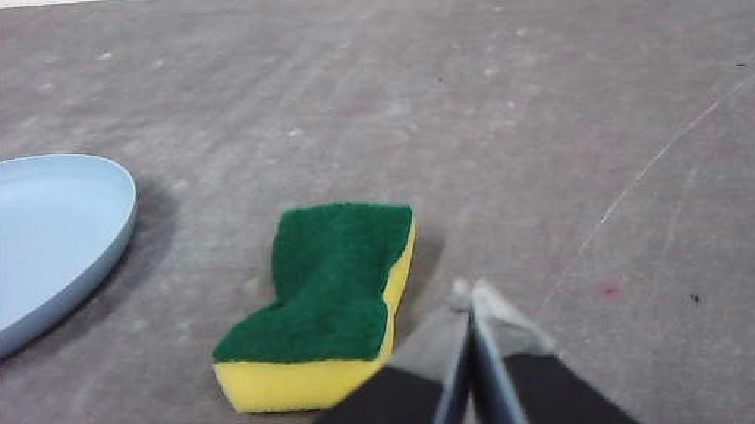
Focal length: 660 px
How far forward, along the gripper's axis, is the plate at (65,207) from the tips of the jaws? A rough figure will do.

About 27 cm, forward only.

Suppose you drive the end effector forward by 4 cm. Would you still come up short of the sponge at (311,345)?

Yes

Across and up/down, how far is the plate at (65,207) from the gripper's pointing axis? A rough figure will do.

The alignment correction needed for the plate at (65,207) in the end effector's frame is 25 cm to the left and 10 cm down.

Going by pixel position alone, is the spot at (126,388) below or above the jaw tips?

In the image, the spot at (126,388) is below the jaw tips.

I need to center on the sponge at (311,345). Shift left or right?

Left, no doubt.

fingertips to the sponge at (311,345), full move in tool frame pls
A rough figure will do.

It's 6 cm to the left, 8 cm down and 10 cm forward in the gripper's frame.

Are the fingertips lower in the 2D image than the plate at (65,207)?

Yes.

